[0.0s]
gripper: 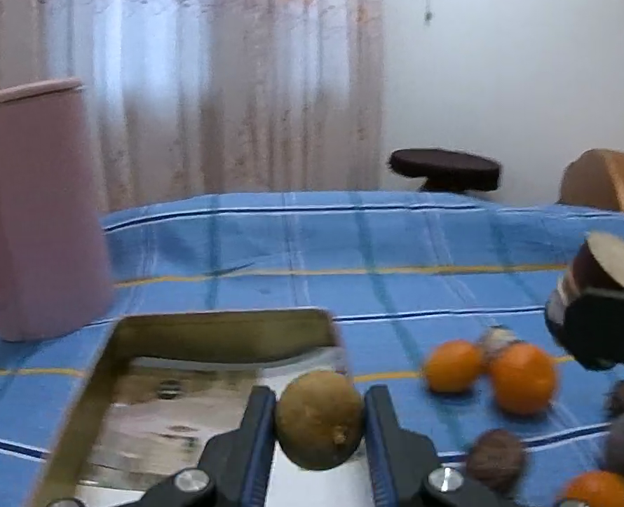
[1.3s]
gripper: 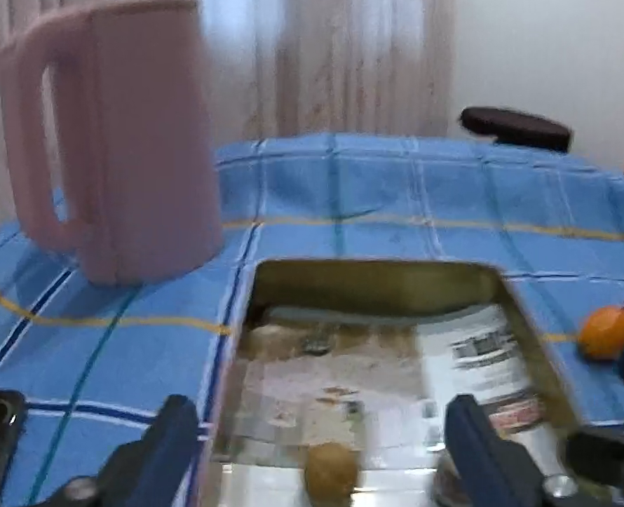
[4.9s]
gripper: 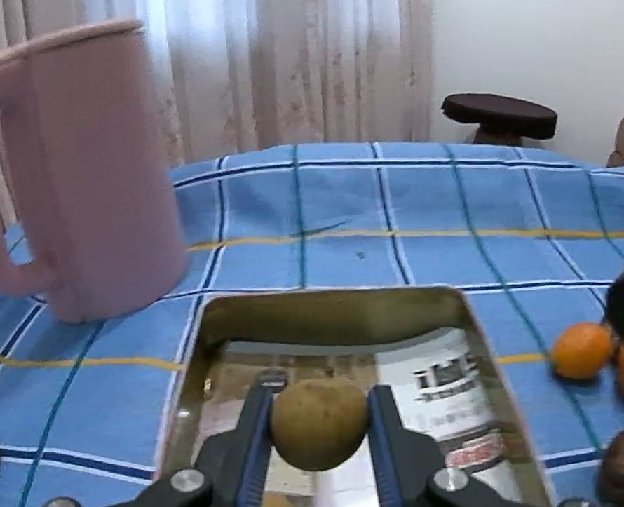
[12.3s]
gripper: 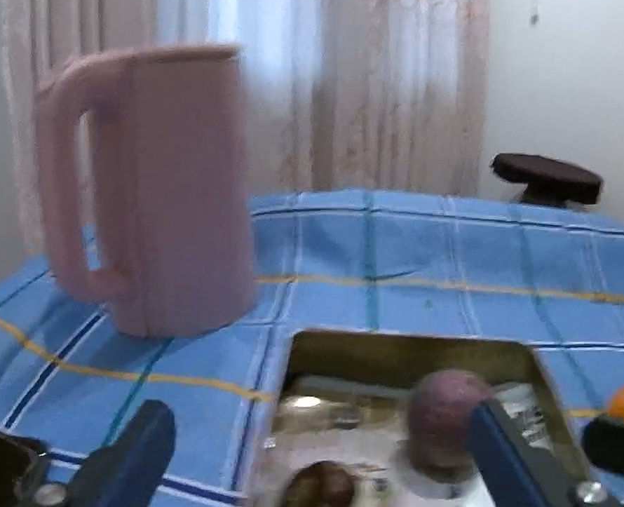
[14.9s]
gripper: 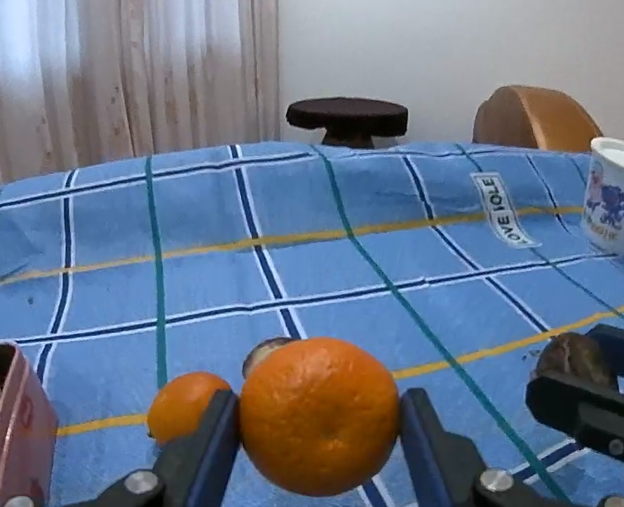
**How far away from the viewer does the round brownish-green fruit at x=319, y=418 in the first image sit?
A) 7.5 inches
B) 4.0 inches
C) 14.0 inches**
B

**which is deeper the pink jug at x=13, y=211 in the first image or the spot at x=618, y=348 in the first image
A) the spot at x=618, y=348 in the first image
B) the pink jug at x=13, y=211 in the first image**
B

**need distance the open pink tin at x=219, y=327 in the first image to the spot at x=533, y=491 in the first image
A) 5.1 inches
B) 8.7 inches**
B

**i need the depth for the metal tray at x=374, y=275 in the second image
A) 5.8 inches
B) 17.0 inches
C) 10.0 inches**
C

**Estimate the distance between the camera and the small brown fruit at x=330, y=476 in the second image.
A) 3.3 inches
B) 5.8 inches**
B

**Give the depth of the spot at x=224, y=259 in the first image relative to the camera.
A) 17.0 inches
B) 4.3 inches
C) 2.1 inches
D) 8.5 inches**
A

